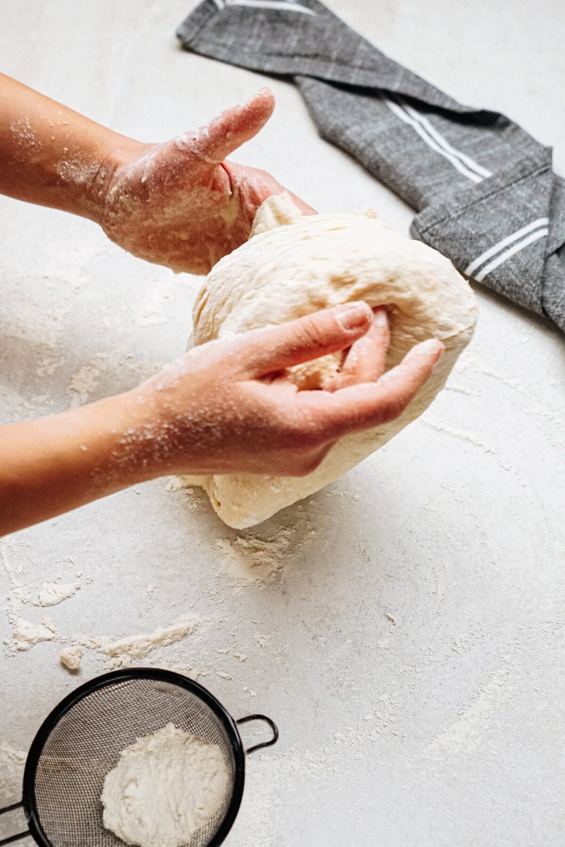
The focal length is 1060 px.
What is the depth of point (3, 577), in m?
0.68
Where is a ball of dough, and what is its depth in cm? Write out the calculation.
Pixel: (314, 283)
Endpoints: (230, 525), (378, 220)
Span in the image = √((378 − 230)² + (525 − 220)²) = 339 px
Physical span ≈ 18.5 cm
Depth = focal length × physical span / span in the image = 1060 × 18.5 / 339 = 57.8 cm
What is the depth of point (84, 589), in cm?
67.7
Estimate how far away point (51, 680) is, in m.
0.65
